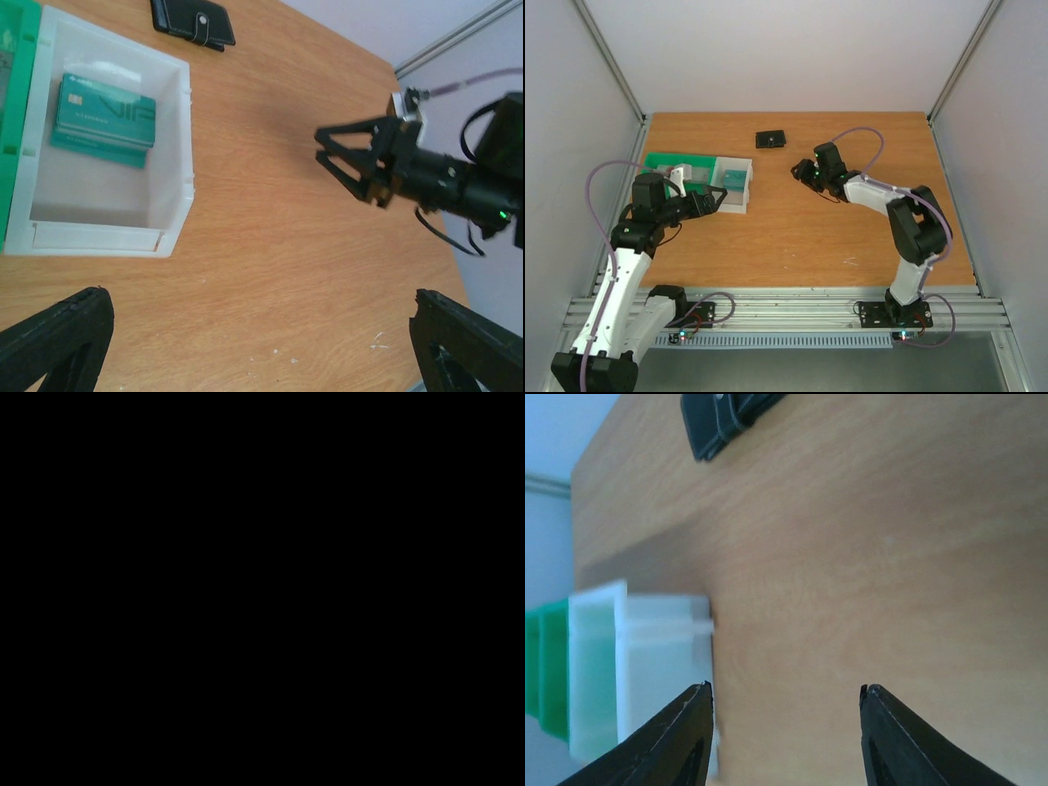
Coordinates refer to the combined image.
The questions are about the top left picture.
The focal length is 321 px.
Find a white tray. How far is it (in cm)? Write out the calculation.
Location: (175, 155)
Opposite edges: (96, 26), (96, 256)
Size in the image = 256 − 26 = 230 px
Physical size ≈ 18.6 cm
Depth = focal length × physical size ÷ size in the image = 321 × 18.6 ÷ 230 = 26.0 cm
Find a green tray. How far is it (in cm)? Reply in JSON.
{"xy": [17, 122], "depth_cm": 20.2}
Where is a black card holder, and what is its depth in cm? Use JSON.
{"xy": [194, 22], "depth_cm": 41.7}
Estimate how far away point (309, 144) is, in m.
0.52
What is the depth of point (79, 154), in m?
0.30
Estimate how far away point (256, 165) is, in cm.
43.3
